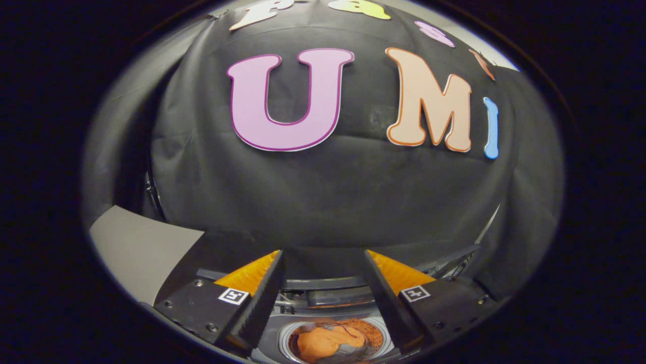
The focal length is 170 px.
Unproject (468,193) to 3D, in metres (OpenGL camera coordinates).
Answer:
(0.567, -0.022, -0.488)

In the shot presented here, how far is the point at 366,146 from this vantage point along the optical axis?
0.416 meters

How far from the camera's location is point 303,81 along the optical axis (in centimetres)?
32.9

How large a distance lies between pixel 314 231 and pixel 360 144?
0.339 metres

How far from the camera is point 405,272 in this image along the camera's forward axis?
10.0 cm

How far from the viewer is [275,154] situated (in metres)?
0.418

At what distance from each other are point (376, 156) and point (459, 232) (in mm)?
600

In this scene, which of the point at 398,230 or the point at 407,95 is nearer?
the point at 407,95

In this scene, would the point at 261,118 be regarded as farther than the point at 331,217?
No

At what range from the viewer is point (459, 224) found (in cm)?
54.6

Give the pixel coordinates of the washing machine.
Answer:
(282, 331)

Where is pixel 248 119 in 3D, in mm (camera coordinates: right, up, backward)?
(-198, 199, -349)

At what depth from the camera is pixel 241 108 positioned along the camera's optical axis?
331mm

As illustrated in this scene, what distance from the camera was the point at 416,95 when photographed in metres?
0.336

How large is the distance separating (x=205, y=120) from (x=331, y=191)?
46.0cm

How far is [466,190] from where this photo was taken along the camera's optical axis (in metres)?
0.483

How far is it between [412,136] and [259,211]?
1.690 feet
